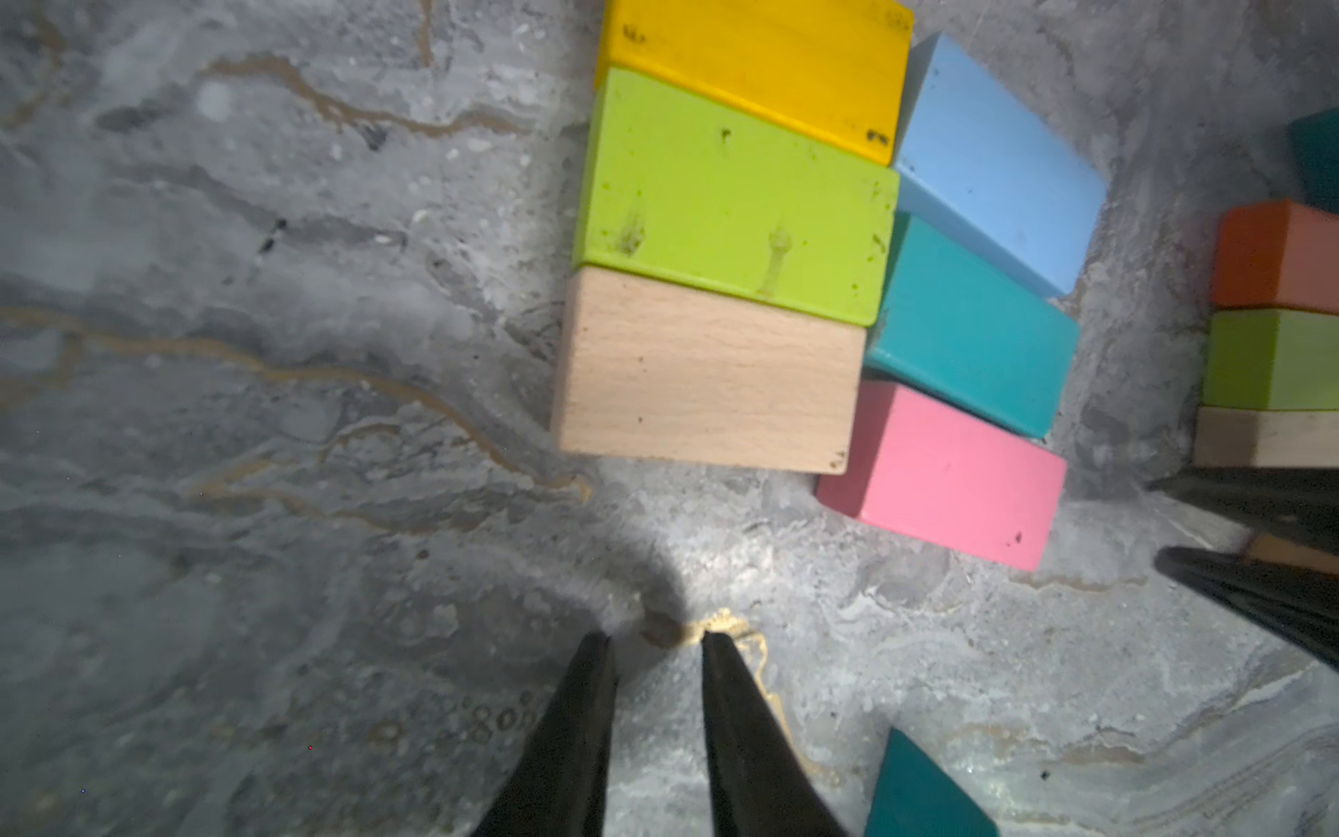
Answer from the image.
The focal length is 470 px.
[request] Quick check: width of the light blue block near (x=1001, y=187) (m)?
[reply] 0.034
